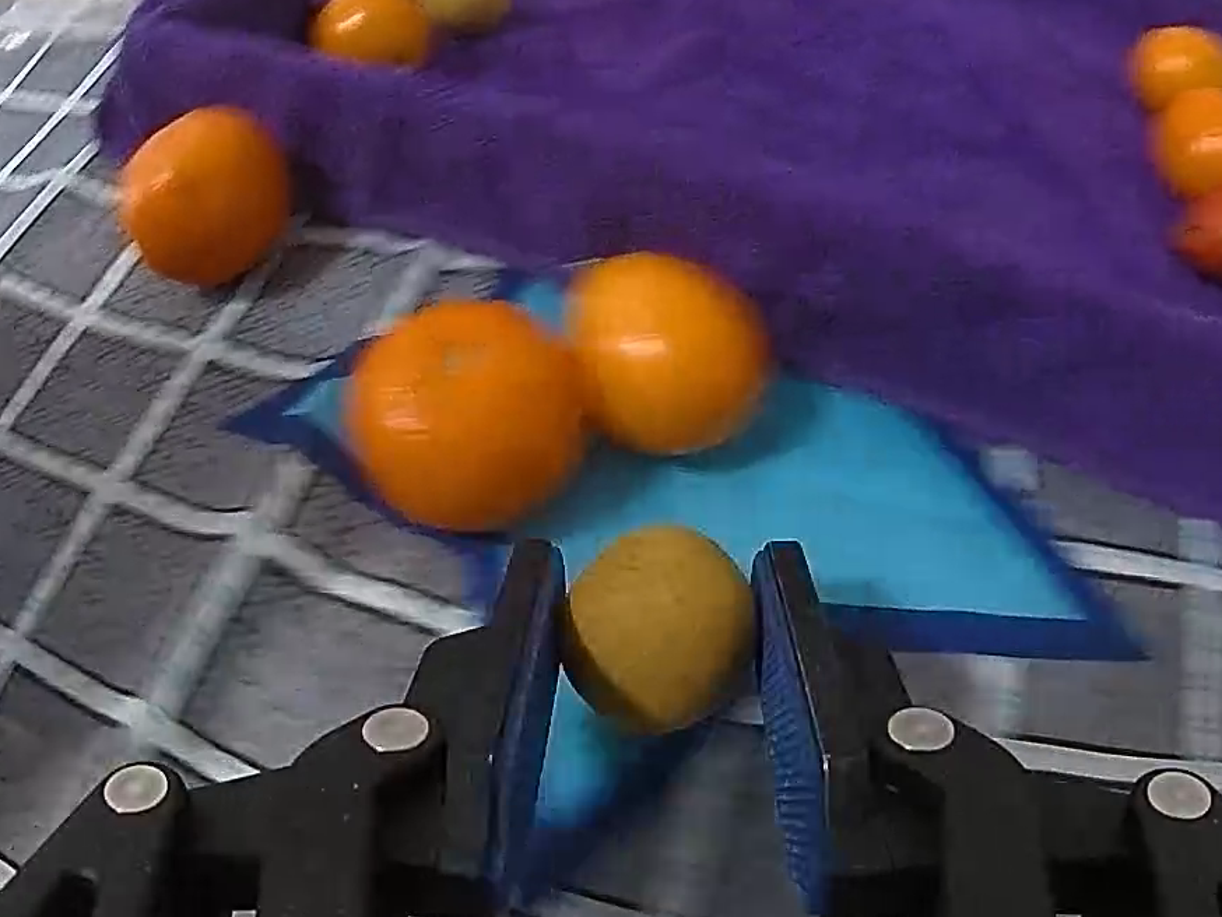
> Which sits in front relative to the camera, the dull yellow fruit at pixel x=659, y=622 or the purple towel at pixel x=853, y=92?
the dull yellow fruit
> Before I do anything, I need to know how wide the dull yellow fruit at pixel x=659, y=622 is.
~3 centimeters
